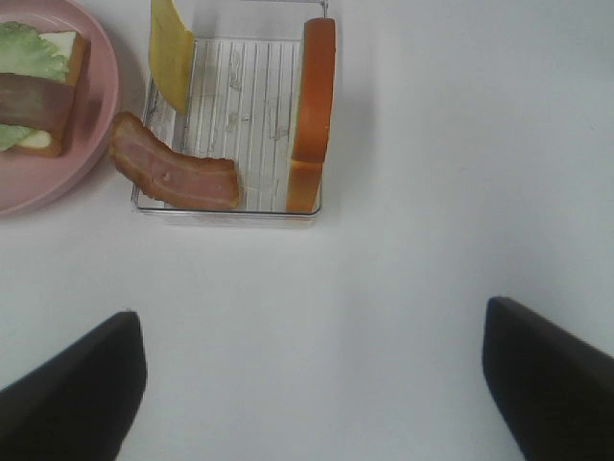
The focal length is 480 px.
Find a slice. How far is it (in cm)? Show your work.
Location: (186, 181)
Edge pixels: (110, 141), (238, 200)
Span in the image = sqrt((238 - 110)^2 + (200 - 141)^2) = 141 px
True span: about 10.7 cm
Distance from the camera = focal length * true span / span in the image = 480 * 10.7 / 141 = 36.4 cm
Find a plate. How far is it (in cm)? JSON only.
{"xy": [33, 181], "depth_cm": 38.5}
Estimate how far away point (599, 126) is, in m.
0.41
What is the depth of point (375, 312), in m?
0.36
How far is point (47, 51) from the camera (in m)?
0.40
